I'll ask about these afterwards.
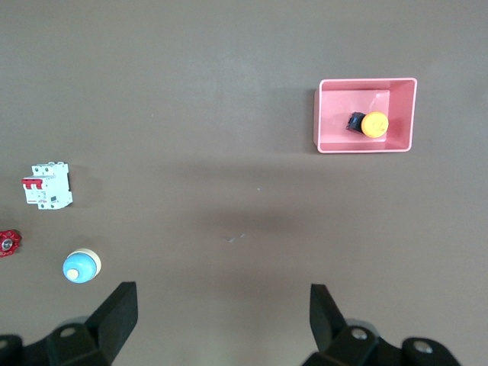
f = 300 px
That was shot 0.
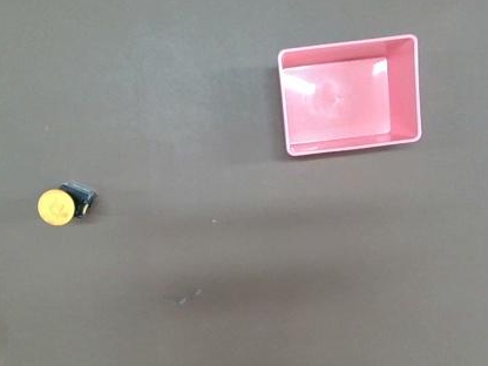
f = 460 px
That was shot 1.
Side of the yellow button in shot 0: right.
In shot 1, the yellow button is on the left.
